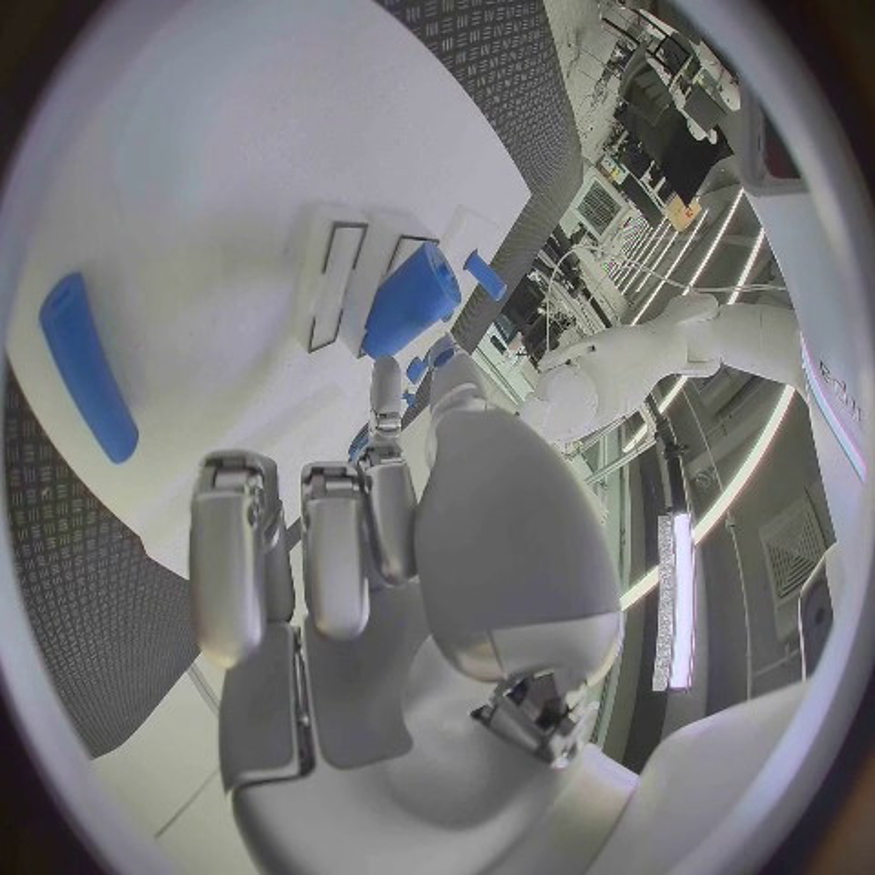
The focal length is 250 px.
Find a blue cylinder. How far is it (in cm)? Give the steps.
Location: (423, 292)
Opposite edges: (385, 282), (427, 327)
Apparent size = sqrt((427 - 385)^2 + (327 - 282)^2) = 62 px
Actual size: about 3.0 cm
Distance from the camera = focal length * actual size / apparent size = 250 * 3.0 / 62 = 12.1 cm
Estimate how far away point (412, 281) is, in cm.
11.3
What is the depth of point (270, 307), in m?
0.087
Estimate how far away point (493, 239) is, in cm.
23.5
